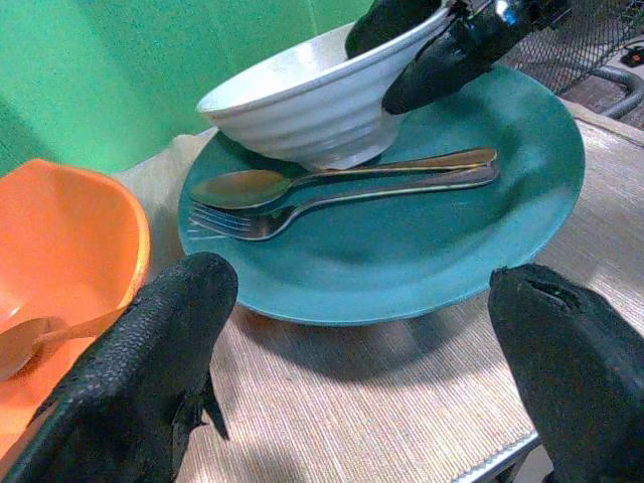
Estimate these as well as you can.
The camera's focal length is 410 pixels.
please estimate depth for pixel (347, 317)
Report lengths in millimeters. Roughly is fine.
168 mm

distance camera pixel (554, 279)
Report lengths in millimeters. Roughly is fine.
84 mm

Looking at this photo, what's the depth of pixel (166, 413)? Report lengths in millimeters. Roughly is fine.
67 mm

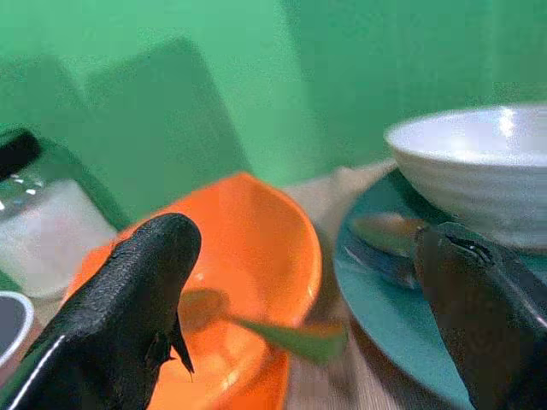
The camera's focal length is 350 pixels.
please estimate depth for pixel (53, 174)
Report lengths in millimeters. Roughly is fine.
353 mm

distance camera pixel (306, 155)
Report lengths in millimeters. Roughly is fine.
367 mm

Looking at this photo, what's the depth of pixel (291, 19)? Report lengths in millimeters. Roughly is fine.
295 mm

